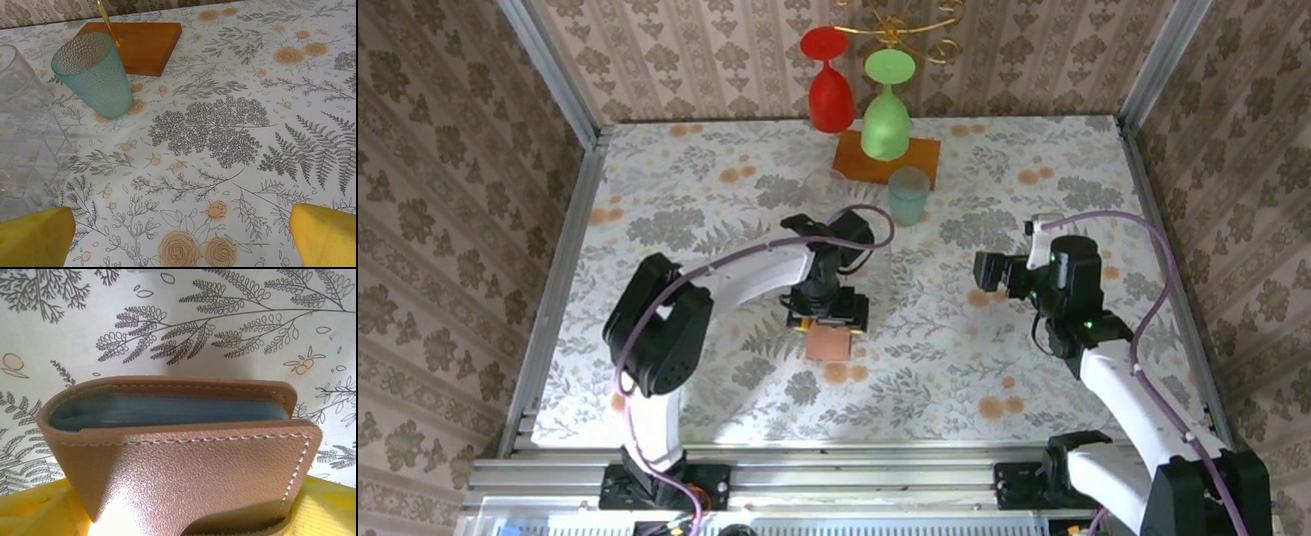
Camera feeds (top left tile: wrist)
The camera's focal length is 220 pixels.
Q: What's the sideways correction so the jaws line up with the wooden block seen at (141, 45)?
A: About 2.5in to the left.
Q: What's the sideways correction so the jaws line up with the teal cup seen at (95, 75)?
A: About 3.7in to the left.
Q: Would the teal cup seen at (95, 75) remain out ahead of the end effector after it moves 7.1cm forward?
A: Yes
